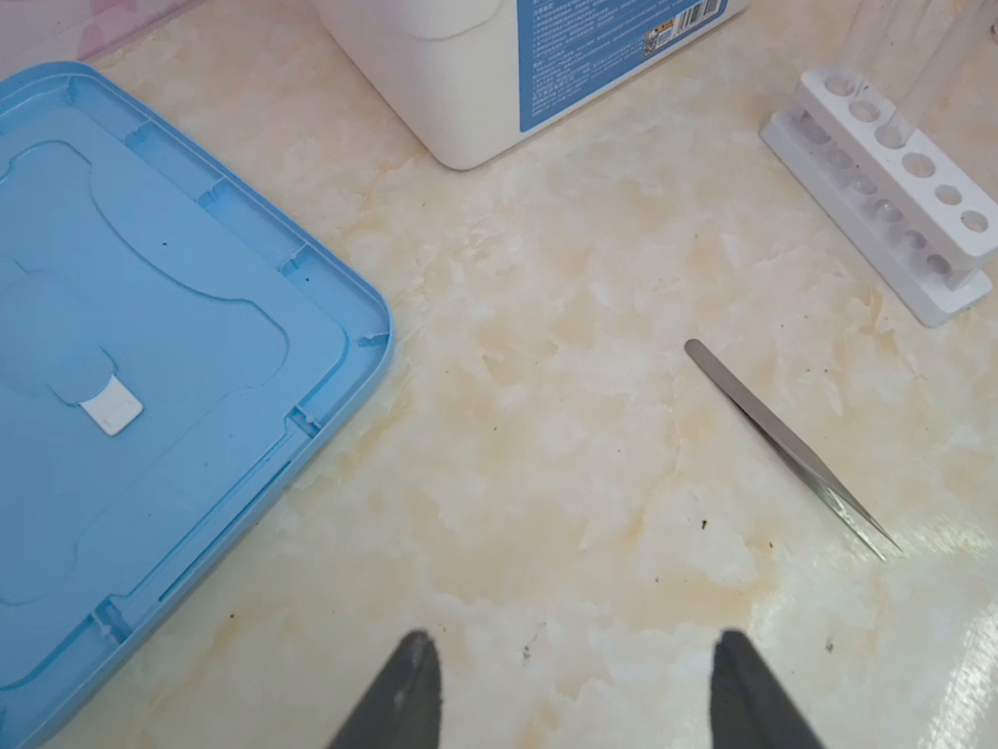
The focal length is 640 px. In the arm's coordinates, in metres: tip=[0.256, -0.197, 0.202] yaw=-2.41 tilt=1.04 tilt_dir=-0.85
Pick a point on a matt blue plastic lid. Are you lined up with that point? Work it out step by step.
Matt blue plastic lid: at (29, 354)
Where the gripper would land if lowered vertically: (559, 716)
Error right in the picture ≈ -0.274 m
Error up in the picture ≈ 0.154 m
Picture right, in the arm's axes = (cos(yaw), sin(yaw)) = (cos(-2.41), sin(-2.41)) = (-0.744, -0.668)
Picture up, in the arm's axes = (-sin(yaw), cos(yaw)) = (0.668, -0.744)
Move = error right × picture right + error up × picture up = -0.274 × (-0.744, -0.668) + 0.154 × (0.668, -0.744) = (0.307, 0.068) m
New position = tip + move = (0.256, -0.197) + (0.307, 0.068) = (0.563, -0.129) m
Length of the move = √(0.307² + 0.068²) = 0.314 m
Lined up (within 0.02 m)? 0.314 ≥ 0.02, so no
